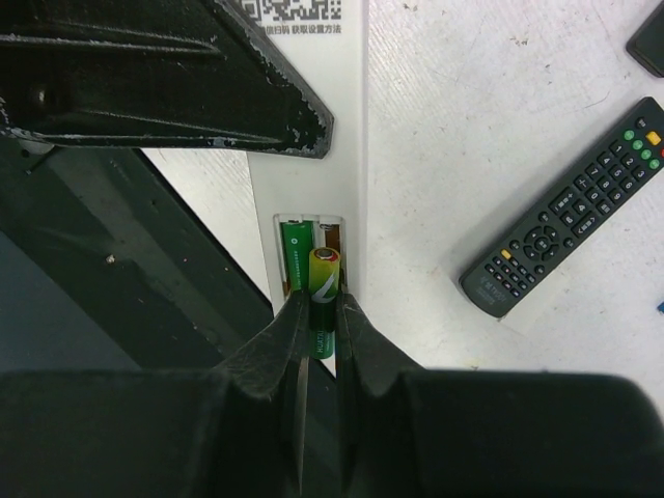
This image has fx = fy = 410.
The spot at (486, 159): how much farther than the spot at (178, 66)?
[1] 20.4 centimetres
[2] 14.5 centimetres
1
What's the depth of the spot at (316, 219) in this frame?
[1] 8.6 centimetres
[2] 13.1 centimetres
2
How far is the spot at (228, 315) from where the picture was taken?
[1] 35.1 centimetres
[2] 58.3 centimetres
1
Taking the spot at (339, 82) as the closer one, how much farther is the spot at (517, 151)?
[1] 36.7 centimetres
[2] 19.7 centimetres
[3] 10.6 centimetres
2
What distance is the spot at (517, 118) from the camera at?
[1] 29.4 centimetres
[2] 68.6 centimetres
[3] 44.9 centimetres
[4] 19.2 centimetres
1
